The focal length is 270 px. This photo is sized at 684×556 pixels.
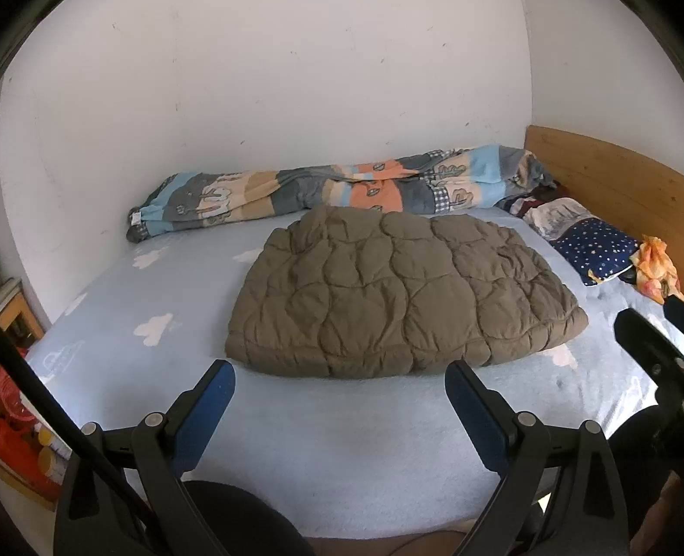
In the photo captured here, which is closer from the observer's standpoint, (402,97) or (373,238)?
(373,238)

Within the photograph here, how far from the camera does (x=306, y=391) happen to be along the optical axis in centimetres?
31.0

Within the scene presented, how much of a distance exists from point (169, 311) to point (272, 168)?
986mm

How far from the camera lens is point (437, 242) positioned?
0.409m

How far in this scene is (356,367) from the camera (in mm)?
293

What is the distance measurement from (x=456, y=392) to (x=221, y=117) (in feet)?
4.738

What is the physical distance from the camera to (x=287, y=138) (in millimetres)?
1168

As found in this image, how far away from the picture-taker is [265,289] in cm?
36.4

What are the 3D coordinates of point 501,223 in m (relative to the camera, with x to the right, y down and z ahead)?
(0.562, -0.198, 0.816)

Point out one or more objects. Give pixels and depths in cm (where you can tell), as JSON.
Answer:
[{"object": "brown quilted padded jacket", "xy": [399, 292], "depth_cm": 32.5}, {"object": "rolled patterned blanket", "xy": [343, 188], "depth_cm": 85.5}, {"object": "light blue bed sheet", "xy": [343, 427], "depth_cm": 27.1}, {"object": "starry blue pillow", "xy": [594, 249]}, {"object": "wooden headboard", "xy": [603, 170]}]

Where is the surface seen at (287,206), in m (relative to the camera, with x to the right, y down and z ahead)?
(-0.184, -0.245, 0.883)

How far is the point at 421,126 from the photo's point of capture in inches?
45.15

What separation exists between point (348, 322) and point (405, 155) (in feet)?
3.880

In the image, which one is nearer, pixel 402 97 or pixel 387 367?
pixel 387 367

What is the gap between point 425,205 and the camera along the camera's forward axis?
0.841 m

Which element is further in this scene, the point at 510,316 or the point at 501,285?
the point at 501,285

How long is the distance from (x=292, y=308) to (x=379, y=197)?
0.614 metres

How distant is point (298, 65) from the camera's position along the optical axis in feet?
3.173
